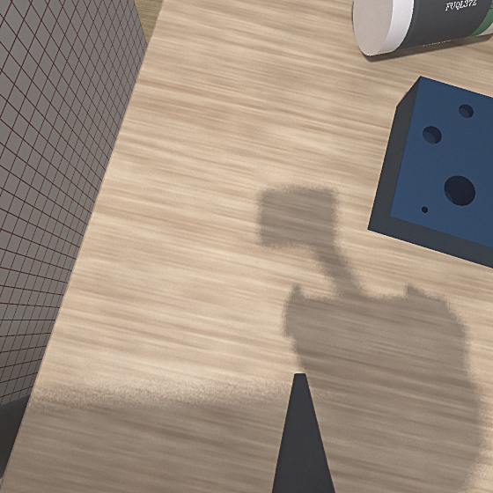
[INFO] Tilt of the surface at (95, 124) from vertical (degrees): 0 deg
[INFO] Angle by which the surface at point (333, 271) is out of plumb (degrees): 90 deg
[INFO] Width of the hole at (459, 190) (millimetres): 21 mm
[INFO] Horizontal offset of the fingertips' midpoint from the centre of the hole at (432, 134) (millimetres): 160 mm
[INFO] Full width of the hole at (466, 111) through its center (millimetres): 10 mm
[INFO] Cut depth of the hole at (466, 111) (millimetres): 5 mm
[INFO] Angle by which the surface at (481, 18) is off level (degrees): 75 deg
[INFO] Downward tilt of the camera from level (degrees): 78 deg
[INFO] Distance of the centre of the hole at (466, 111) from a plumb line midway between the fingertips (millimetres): 189 mm
